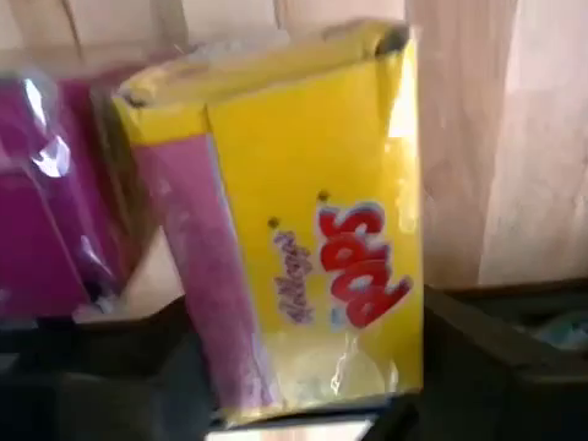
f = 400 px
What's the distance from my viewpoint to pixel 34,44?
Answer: 16 centimeters.
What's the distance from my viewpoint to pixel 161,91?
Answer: 6 centimeters.
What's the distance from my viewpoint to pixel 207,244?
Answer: 7 centimeters.
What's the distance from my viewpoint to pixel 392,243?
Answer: 7 centimeters.
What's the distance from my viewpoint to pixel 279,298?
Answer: 7 centimeters.
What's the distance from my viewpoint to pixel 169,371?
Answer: 6 centimeters.
